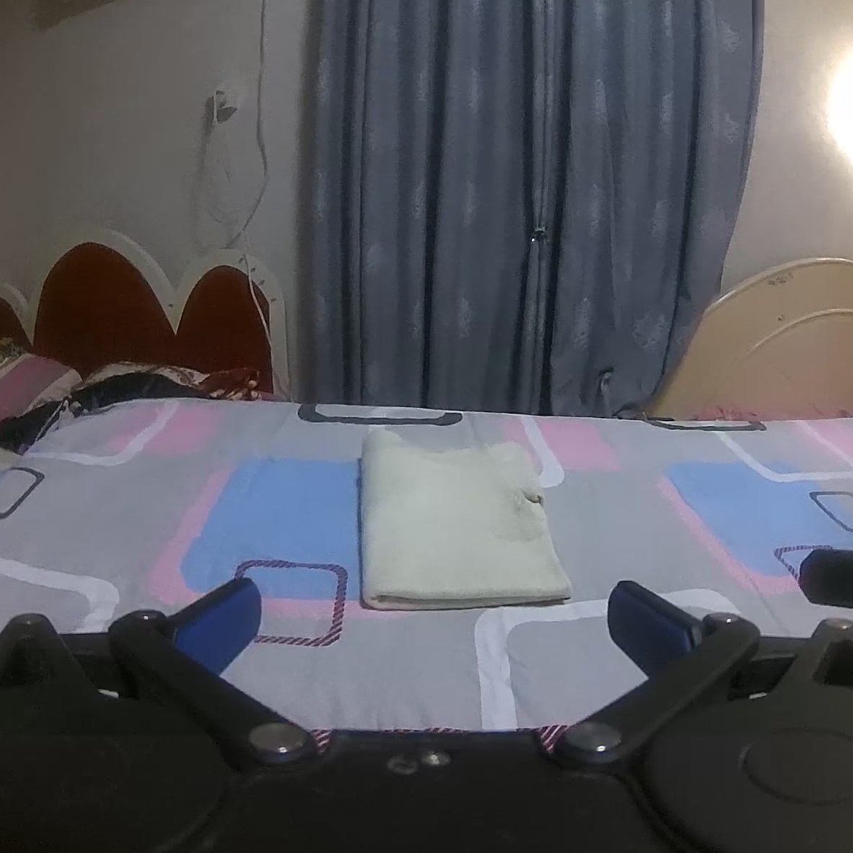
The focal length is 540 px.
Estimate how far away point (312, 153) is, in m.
1.41
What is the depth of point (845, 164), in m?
1.35
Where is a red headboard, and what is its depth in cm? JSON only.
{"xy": [148, 314], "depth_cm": 153.9}
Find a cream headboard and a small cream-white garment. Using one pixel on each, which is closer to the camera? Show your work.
Cream headboard: at (823, 336), depth: about 160.5 cm
Small cream-white garment: at (457, 520), depth: about 49.4 cm
Compare the depths: 49.4 < 160.5
Closer to the camera: small cream-white garment
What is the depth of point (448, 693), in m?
0.36
